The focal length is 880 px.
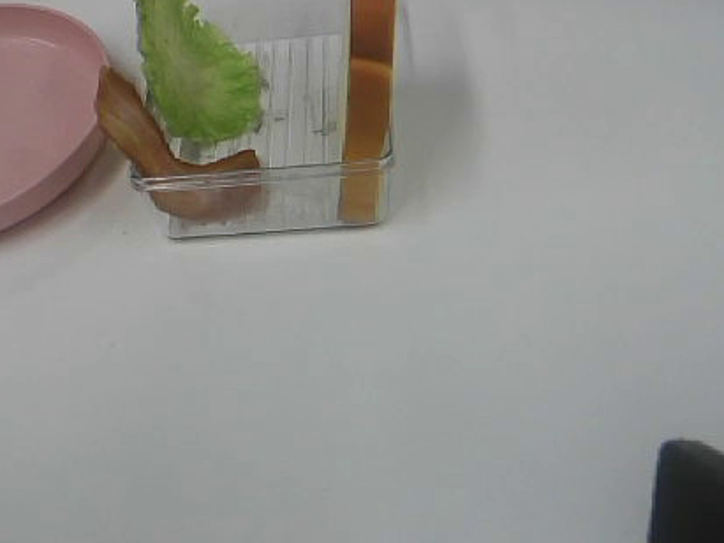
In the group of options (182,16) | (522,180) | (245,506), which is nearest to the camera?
(245,506)

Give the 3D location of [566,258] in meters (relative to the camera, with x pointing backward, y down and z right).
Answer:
(-0.435, -0.006, 0.098)

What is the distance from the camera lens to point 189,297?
437 millimetres

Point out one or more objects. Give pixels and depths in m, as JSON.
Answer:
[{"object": "lettuce", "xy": [192, 64], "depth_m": 0.530}]

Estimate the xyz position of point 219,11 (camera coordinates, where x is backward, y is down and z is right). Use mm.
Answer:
(-567, -167, -92)

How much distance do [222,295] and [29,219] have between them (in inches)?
5.17

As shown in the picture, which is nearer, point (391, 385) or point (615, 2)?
point (391, 385)

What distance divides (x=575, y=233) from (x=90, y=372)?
0.805 ft

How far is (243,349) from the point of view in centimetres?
41.3

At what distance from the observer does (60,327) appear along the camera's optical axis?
431 mm

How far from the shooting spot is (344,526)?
0.353 m

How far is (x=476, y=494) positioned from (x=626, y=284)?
13.0 centimetres

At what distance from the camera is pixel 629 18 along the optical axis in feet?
1.811

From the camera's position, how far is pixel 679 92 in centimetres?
50.5

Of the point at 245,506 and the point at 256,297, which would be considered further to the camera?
the point at 256,297

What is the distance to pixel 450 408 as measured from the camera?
38.5cm

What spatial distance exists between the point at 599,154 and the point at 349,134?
14.7 centimetres

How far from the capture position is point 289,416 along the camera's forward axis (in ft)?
1.273
